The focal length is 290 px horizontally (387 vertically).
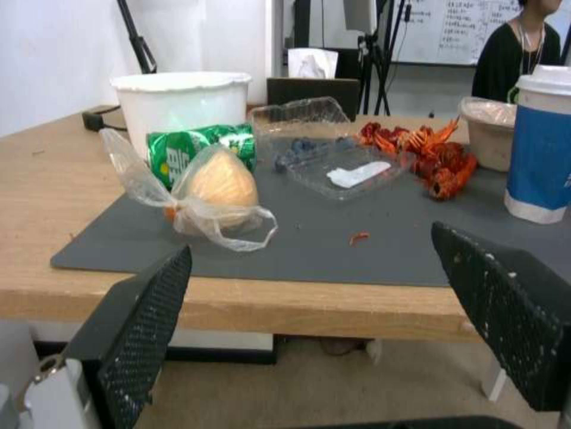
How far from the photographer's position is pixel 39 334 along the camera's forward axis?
1.108 m

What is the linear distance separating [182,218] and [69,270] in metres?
0.105

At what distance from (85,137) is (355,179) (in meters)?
0.557

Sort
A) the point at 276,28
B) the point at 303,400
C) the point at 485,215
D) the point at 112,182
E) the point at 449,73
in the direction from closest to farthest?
1. the point at 485,215
2. the point at 112,182
3. the point at 276,28
4. the point at 303,400
5. the point at 449,73

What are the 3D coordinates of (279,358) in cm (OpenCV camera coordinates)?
(-2.4, 43.3, 118.7)

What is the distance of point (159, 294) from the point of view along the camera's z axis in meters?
0.091

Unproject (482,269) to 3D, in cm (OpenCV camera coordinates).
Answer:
(6.1, 1.2, 8.9)

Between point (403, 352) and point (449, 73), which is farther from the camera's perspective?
point (449, 73)

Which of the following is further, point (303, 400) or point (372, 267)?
point (303, 400)

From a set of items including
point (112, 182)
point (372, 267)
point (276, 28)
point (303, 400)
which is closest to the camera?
point (372, 267)

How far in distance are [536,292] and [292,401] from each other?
3.562 ft

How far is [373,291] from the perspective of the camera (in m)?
0.244

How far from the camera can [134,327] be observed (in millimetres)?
76

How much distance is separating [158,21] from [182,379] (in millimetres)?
929

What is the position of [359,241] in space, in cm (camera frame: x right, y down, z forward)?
(7.7, 1.9, 30.1)

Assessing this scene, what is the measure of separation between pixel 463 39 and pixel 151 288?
2853 millimetres

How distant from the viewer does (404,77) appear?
256.1 centimetres

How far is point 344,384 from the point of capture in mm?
1103

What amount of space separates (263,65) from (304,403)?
33.90 inches

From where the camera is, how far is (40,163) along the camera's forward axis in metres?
0.470

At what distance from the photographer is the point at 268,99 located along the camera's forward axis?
72.2 cm

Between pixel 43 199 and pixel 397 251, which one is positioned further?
pixel 43 199

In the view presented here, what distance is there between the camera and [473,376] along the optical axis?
44.72 inches
